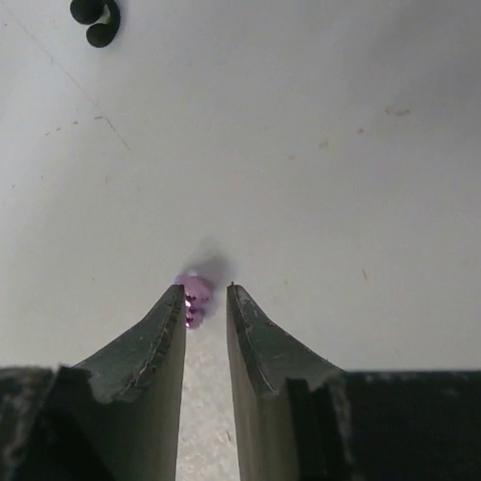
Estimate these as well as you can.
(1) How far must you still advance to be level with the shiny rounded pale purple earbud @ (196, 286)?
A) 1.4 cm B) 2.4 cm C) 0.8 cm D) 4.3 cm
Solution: D
